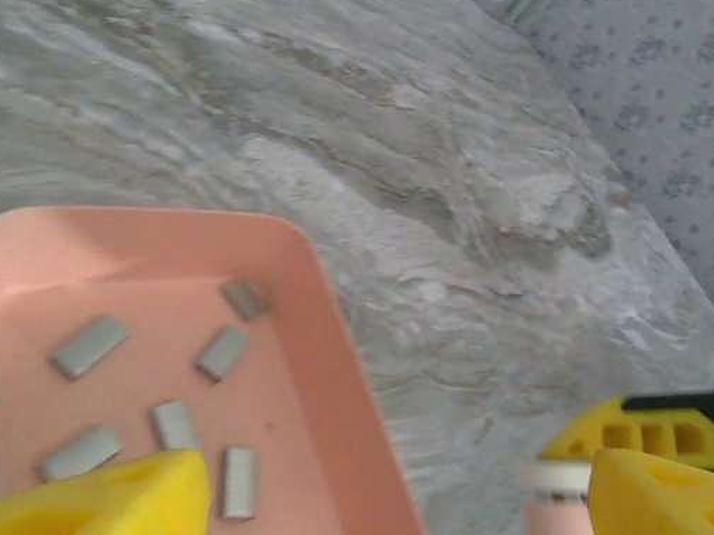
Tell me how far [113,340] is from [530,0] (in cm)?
80.4

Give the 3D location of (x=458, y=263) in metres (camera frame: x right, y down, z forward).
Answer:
(0.072, -0.002, 0.391)

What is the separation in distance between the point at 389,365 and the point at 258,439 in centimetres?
9.1

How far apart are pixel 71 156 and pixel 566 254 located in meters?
0.395

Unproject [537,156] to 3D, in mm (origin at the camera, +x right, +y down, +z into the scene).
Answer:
(189, -116, 568)

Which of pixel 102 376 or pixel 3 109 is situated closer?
pixel 102 376

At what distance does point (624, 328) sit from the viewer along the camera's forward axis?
47.3 cm

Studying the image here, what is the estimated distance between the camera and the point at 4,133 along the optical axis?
0.840 feet

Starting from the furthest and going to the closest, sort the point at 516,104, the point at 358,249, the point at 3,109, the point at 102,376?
1. the point at 516,104
2. the point at 358,249
3. the point at 3,109
4. the point at 102,376

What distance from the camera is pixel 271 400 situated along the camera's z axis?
0.252 metres

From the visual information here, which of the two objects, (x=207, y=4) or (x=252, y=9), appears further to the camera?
(x=252, y=9)

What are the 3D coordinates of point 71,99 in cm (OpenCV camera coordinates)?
(-14.3, -8.5, 28.6)

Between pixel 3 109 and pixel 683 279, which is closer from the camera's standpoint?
pixel 3 109

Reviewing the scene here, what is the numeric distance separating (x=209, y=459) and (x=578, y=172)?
1.721 ft

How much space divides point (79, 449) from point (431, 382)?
18.3 cm

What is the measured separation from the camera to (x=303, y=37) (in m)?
0.440

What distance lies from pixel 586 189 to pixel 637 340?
0.192 meters

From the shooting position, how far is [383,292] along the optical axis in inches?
13.14

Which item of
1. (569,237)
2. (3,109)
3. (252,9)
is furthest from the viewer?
(569,237)

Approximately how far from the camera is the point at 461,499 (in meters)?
0.281

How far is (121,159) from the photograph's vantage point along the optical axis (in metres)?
0.282

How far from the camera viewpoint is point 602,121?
29.77 inches

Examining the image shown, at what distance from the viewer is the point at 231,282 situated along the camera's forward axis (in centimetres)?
27.2
